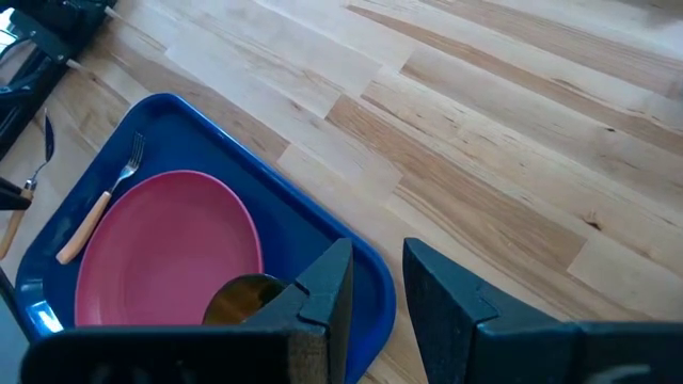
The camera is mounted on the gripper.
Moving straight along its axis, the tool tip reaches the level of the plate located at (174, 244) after twenty-eight centimetres.
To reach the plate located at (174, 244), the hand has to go left.
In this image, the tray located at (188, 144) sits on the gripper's left.
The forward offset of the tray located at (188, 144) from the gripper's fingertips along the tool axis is thirty-six centimetres.
